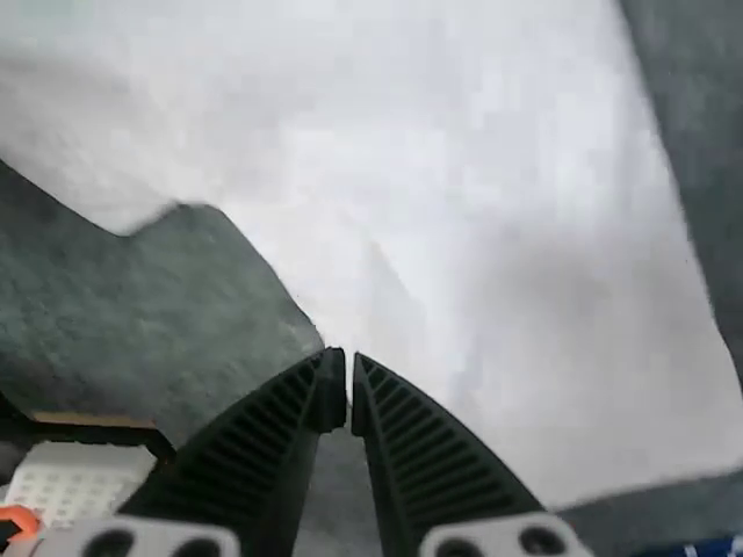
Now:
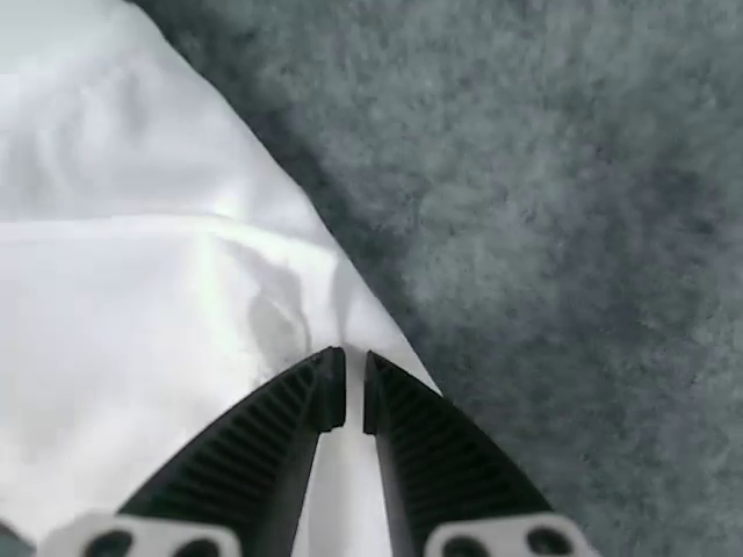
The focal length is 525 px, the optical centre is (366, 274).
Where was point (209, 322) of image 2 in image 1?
out of view
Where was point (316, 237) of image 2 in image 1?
out of view
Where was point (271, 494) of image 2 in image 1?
on the gripper
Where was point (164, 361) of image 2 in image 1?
out of view
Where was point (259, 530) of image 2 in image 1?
on the gripper
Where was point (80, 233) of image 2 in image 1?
out of view
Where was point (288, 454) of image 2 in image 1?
on the gripper
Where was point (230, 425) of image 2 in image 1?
on the gripper
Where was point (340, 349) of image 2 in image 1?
moved
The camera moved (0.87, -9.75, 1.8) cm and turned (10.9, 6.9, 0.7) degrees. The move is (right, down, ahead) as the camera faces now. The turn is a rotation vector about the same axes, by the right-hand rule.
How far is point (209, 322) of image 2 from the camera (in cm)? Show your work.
In image 1: out of view, so can't triangulate
Depth by eye ≈ 14.0 cm
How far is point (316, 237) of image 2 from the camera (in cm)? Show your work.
In image 1: out of view, so can't triangulate
Depth by eye ≈ 13.6 cm
